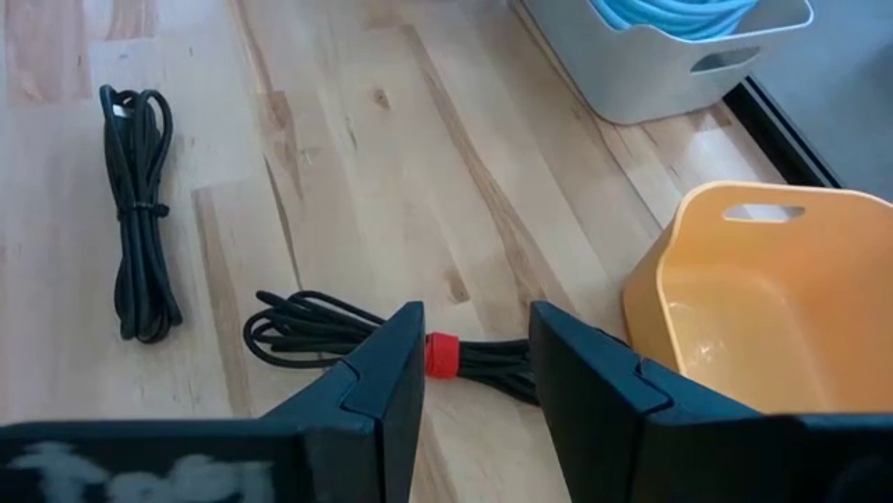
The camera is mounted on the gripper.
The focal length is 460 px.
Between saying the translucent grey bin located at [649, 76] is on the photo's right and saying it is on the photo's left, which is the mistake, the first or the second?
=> the second
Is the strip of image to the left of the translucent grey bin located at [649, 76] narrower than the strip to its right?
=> no
